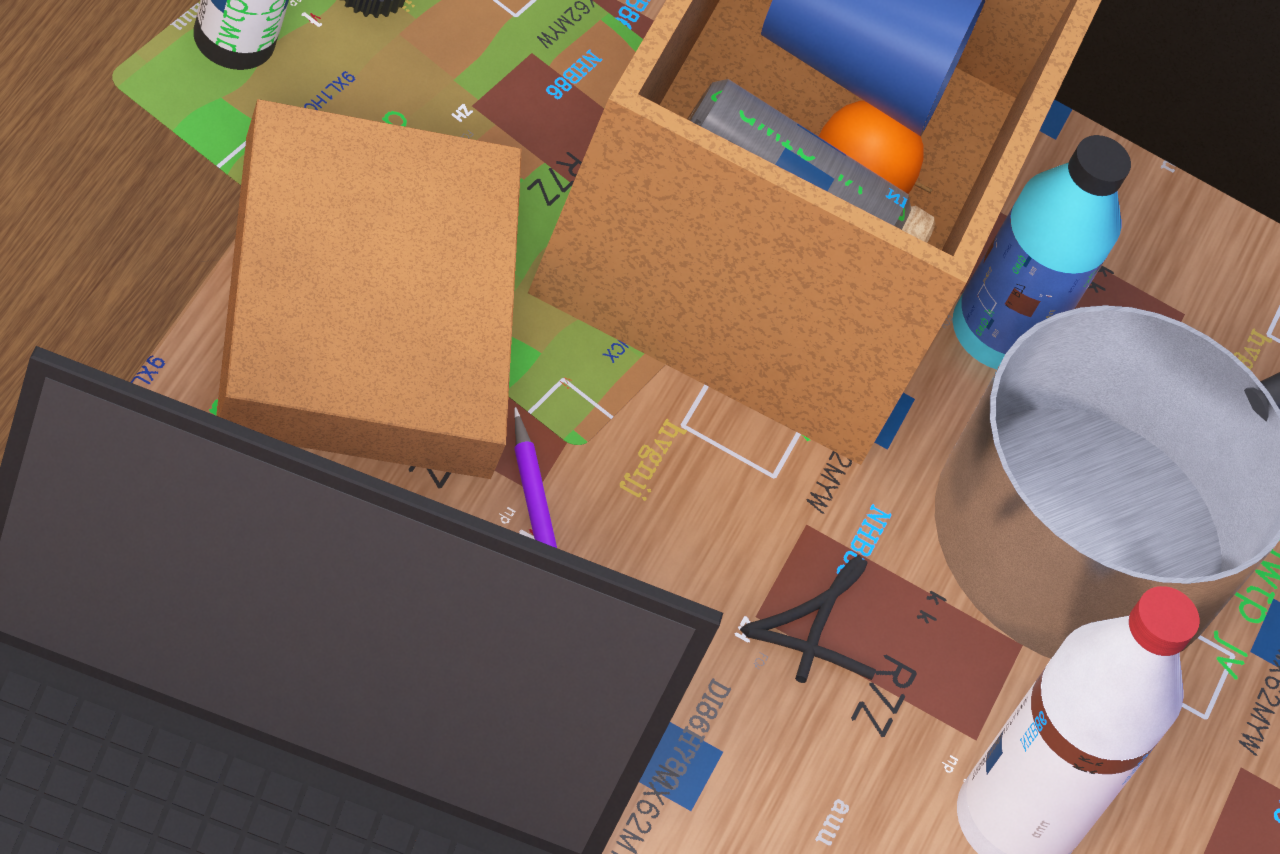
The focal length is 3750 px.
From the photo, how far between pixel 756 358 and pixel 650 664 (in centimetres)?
31.4

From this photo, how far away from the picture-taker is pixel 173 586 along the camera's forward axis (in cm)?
173.3

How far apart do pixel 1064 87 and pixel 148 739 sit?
3.317 ft

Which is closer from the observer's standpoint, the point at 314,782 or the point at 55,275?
the point at 314,782

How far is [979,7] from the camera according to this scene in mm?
2059

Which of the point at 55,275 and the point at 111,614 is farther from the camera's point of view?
the point at 55,275

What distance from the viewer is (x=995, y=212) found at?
1894 millimetres

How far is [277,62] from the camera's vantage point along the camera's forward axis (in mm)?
2045

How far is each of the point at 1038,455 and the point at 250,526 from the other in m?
0.518

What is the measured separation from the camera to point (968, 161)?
2134mm

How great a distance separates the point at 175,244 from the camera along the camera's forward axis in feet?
10.220

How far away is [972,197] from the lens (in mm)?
2036

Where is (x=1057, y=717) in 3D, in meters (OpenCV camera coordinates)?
(0.198, 0.138, 1.785)

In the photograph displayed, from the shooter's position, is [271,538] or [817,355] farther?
[817,355]

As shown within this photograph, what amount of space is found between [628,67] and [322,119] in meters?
0.194

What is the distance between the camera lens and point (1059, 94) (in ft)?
8.425

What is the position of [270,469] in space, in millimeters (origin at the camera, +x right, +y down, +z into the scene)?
(-164, 19, 1662)
